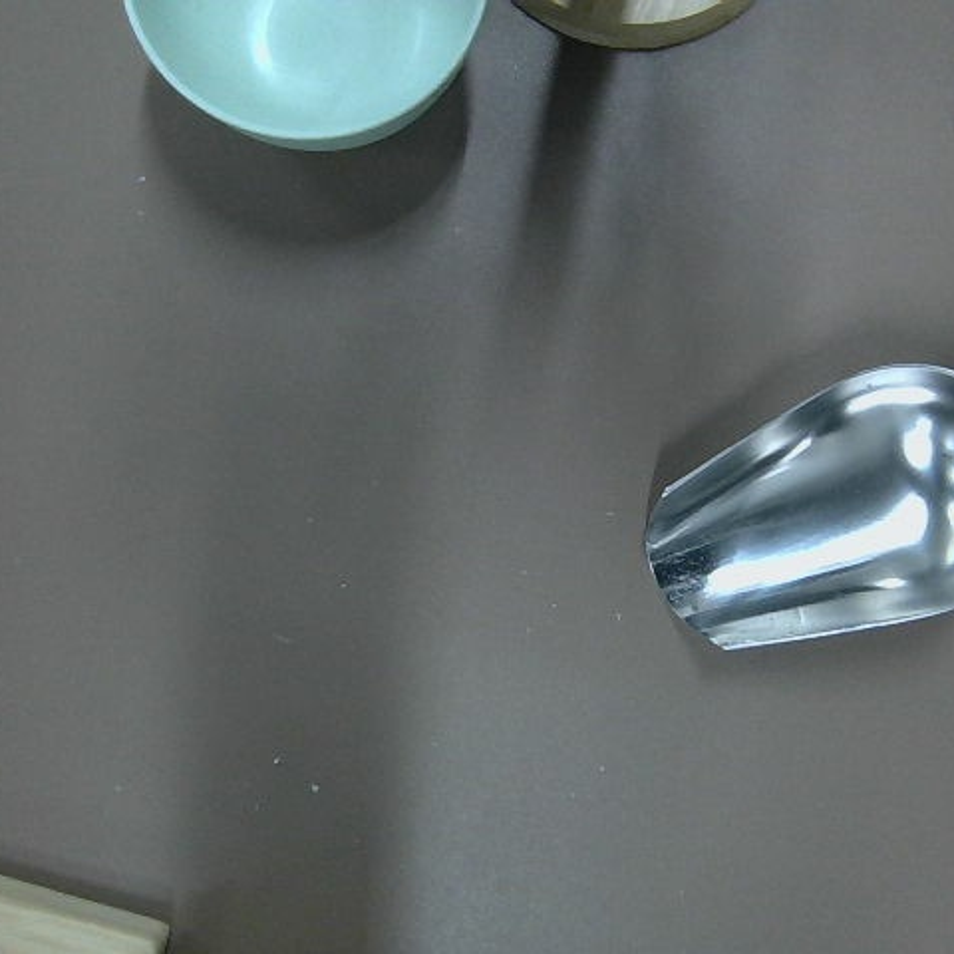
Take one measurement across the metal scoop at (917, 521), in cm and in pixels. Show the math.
Physical size ≈ 9.6 cm
Edges: (885, 369), (937, 612)
Size in the image = √((937 − 885)² + (612 − 369)²) = 249 px
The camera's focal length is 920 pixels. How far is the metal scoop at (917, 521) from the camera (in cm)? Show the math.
Depth = focal length × physical size ÷ size in the image = 920 × 9.6 ÷ 249 = 35.5 cm
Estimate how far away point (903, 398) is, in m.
0.351
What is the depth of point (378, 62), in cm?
38.1
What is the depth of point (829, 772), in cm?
38.4
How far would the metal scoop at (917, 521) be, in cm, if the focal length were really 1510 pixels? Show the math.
Depth = focal length × physical size ÷ size in the image = 1510 × 9.6 ÷ 249 = 58.2 cm
